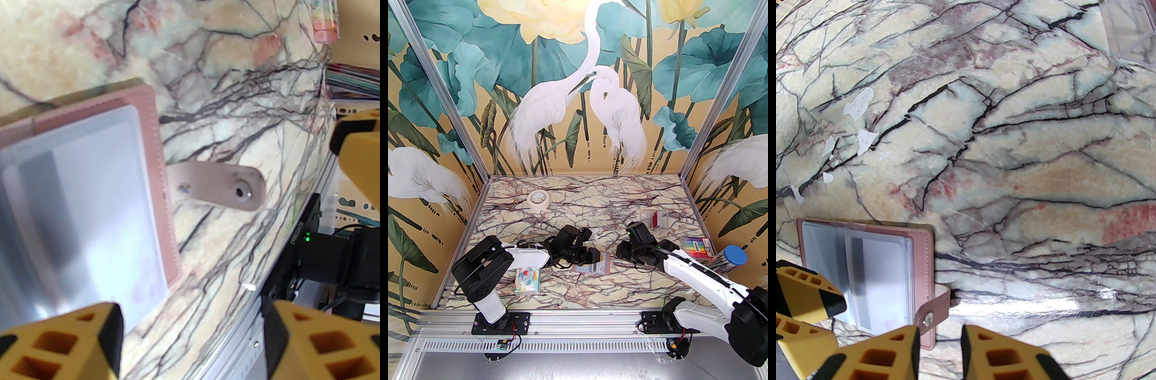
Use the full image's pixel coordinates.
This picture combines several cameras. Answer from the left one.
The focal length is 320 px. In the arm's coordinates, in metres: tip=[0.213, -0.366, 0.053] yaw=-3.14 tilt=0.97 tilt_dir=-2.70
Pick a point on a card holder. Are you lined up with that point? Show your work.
Card holder: at (61, 200)
Going straight down, the gripper lands at: (103, 273)
Offset right in the image ≈ -0.016 m
Offset up in the image ≈ 0.031 m
Image right, in the arm's axes = (cos(yaw), sin(yaw)) = (cos(-3.14), sin(-3.14)) = (-1.000, -0.002)
Image up, in the arm's axes = (-sin(yaw), cos(yaw)) = (0.002, -1.000)
Move = offset right × image right + offset up × image up = -0.016 × (-1.000, -0.002) + 0.031 × (0.002, -1.000) = (0.016, -0.031) m
Goal = tip + move = (0.213, -0.366) + (0.016, -0.031) = (0.229, -0.397) m
Length of the move = √(0.016² + (-0.031)²) = 0.035 m
Lined up (within 0.02 m)? 0.035 ≥ 0.02, so no
